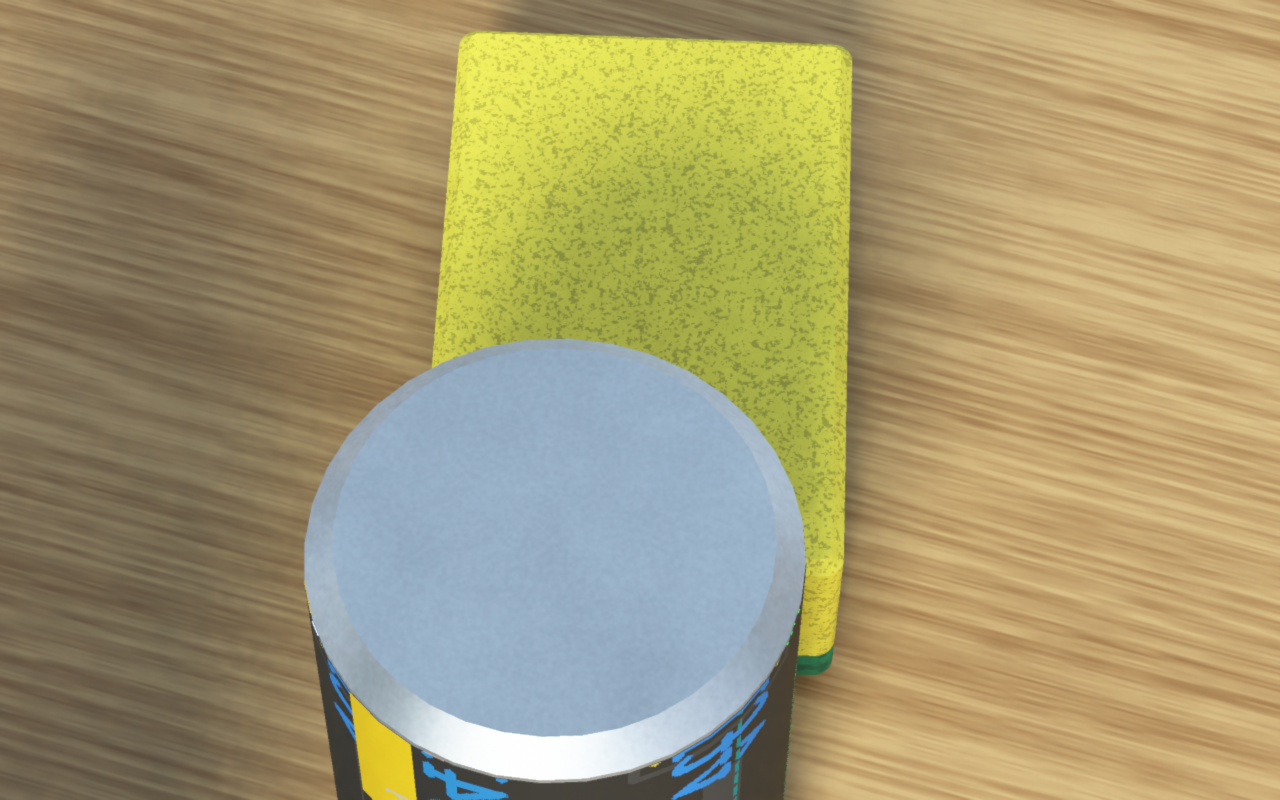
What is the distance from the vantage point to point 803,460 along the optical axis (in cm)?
58.0

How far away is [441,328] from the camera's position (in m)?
0.594

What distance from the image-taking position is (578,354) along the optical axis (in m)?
0.491

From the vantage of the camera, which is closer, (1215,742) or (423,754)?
(423,754)

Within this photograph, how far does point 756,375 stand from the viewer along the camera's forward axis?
0.588 m

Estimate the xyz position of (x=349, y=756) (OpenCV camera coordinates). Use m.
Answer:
(-0.039, 0.048, 0.492)

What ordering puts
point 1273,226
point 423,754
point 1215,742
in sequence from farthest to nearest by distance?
point 1273,226
point 1215,742
point 423,754

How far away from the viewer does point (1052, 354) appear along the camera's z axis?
63.5cm

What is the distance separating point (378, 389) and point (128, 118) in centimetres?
7.4

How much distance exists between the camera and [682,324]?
23.35 inches

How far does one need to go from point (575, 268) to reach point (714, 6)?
9.3 centimetres

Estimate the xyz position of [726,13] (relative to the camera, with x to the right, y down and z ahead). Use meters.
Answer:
(0.016, -0.071, 0.672)

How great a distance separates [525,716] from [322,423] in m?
0.172

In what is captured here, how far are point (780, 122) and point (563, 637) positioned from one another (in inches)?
6.61

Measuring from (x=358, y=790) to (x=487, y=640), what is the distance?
0.042 meters

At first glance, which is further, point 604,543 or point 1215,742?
point 1215,742

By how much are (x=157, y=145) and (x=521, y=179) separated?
83mm

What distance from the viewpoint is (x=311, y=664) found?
1.977 feet

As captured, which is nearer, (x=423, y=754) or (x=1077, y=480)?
(x=423, y=754)

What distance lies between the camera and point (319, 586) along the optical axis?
1.558ft

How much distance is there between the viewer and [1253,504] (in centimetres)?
62.0

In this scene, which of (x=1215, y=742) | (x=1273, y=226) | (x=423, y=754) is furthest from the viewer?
(x=1273, y=226)

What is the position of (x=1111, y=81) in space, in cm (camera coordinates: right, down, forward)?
(8.6, -5.8, 66.5)
